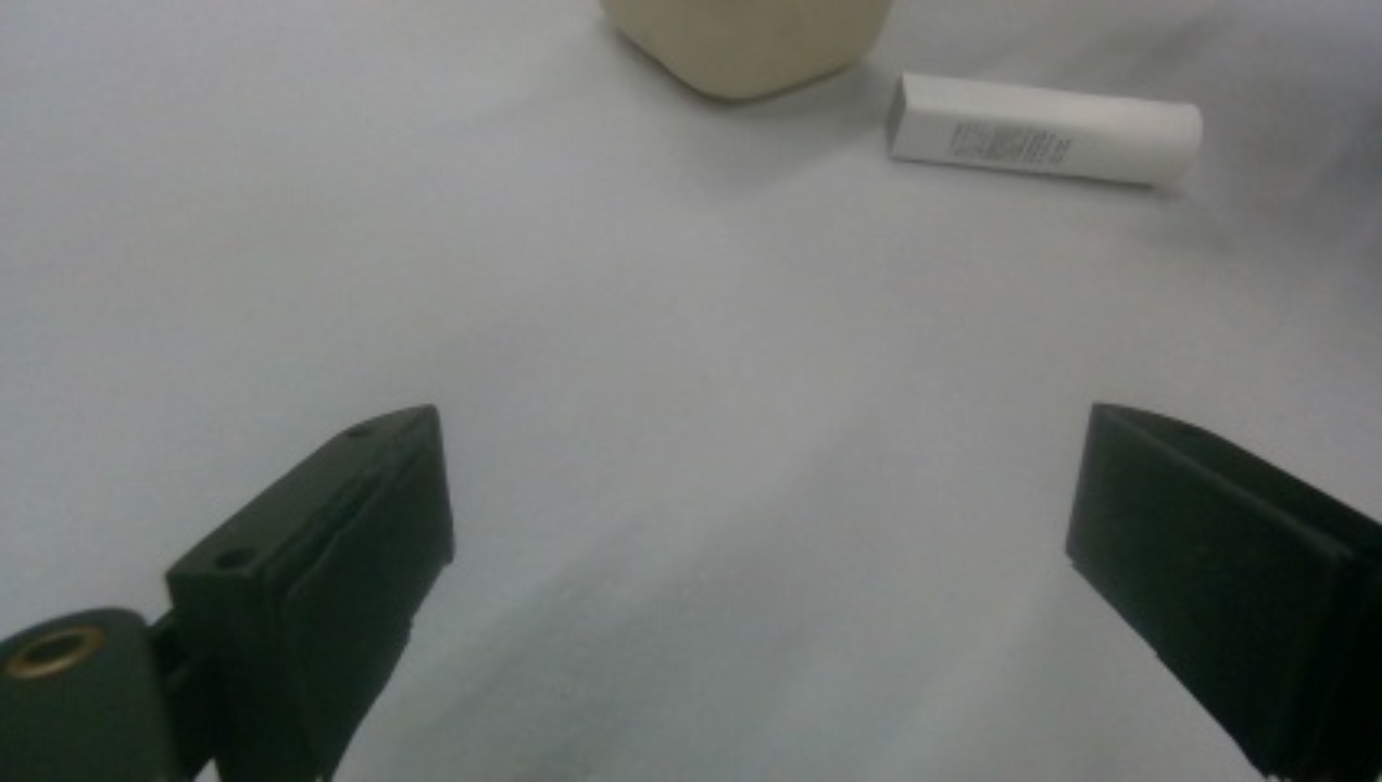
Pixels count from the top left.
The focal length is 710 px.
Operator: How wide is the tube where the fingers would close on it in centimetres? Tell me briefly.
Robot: That'd be about 2.5 cm.
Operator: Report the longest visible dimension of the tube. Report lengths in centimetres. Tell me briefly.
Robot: My estimate is 9.2 cm.
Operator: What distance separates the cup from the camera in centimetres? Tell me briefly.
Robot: That's 20.4 cm.
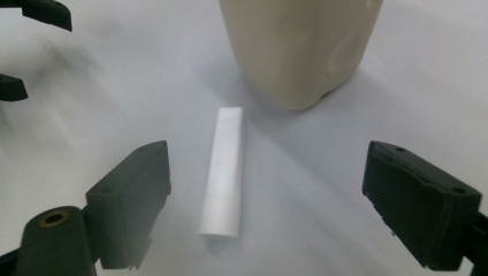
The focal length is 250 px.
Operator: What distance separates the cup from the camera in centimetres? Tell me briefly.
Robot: That's 13.1 cm.
